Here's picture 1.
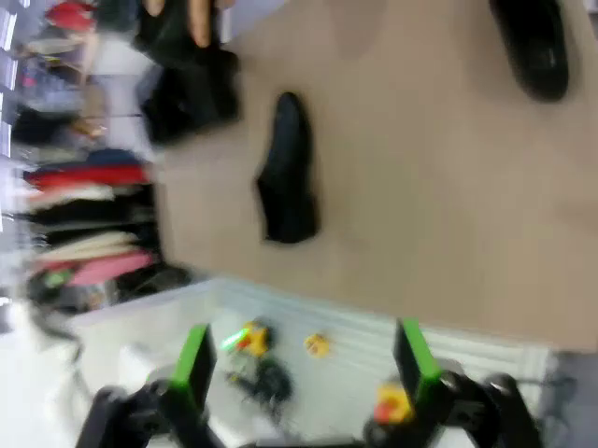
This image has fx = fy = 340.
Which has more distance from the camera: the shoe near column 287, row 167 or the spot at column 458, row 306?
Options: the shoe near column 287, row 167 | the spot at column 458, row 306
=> the shoe near column 287, row 167
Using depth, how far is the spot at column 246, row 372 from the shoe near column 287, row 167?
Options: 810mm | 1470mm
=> 810mm
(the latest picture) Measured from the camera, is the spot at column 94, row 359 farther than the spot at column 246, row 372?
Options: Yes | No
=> Yes
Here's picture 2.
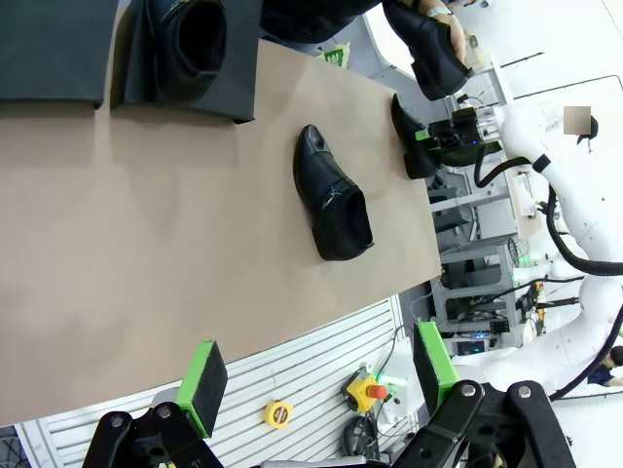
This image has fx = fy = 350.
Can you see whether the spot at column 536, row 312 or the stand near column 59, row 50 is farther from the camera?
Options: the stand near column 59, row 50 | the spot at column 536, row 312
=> the spot at column 536, row 312
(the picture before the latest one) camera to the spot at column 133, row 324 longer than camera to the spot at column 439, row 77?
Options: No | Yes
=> Yes
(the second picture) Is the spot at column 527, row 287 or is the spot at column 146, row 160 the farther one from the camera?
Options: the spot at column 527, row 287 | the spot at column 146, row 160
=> the spot at column 527, row 287
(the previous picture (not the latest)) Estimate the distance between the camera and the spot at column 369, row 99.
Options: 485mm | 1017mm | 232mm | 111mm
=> 485mm
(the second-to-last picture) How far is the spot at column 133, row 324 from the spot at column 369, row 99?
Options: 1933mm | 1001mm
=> 1933mm
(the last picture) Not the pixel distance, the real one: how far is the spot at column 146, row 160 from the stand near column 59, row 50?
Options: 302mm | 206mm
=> 206mm
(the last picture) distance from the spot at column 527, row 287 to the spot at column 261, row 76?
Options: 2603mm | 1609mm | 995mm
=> 2603mm
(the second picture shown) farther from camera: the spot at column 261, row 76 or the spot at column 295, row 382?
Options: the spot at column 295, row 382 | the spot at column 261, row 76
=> the spot at column 295, row 382
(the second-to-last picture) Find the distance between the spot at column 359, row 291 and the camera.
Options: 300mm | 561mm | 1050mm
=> 561mm
